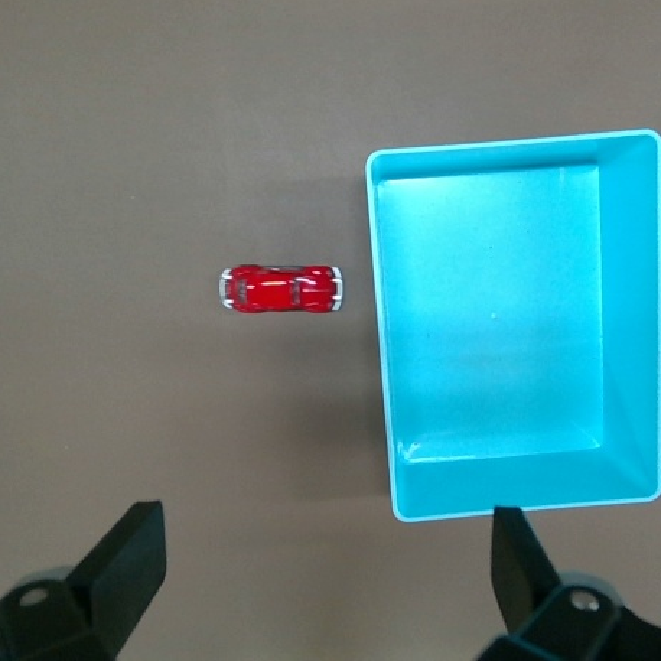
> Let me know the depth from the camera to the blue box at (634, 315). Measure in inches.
Close to 19.8 inches.
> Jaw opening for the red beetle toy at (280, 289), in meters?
Maybe 0.040 meters.
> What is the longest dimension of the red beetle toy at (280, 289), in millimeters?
It comes to about 117 millimeters.
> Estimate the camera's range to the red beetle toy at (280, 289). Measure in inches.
That's 19.8 inches.
